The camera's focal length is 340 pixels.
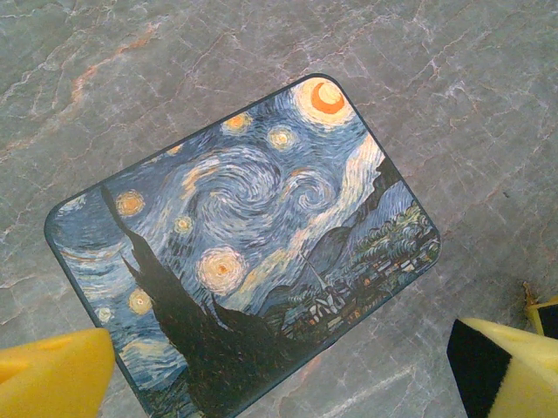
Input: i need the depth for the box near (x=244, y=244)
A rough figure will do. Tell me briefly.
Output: Looks like 172 millimetres.
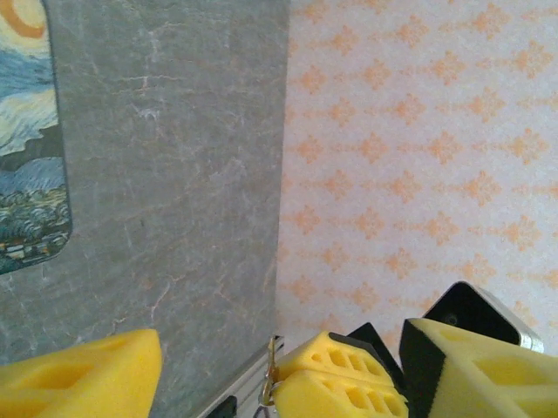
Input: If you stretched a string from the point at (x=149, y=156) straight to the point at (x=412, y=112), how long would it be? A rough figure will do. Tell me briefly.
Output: Straight line: 492 millimetres.
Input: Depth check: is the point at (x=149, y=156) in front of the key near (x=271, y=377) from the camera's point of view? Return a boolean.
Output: false
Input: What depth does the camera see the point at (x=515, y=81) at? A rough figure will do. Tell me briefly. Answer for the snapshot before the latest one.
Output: Estimated at 319 millimetres.
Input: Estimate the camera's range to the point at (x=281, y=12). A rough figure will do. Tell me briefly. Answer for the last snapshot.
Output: I'd say 610 millimetres.
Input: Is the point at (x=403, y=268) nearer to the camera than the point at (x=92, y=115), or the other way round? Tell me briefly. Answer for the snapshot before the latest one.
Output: The point at (x=403, y=268) is closest.
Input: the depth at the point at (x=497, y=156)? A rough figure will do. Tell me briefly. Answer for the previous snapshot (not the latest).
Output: Somewhere near 299 millimetres.
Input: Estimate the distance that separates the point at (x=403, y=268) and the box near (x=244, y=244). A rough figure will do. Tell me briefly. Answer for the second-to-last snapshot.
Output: Around 86 millimetres, point to point.
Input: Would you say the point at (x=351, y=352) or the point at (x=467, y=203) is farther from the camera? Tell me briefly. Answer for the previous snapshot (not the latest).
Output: The point at (x=467, y=203), by depth.
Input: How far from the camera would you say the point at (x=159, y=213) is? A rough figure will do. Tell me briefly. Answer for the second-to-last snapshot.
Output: That's 168 millimetres.
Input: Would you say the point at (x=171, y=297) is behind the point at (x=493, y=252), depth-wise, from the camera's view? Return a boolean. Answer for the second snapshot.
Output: false
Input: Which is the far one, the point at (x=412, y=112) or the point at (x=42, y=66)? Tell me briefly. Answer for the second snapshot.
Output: The point at (x=412, y=112) is the more distant one.
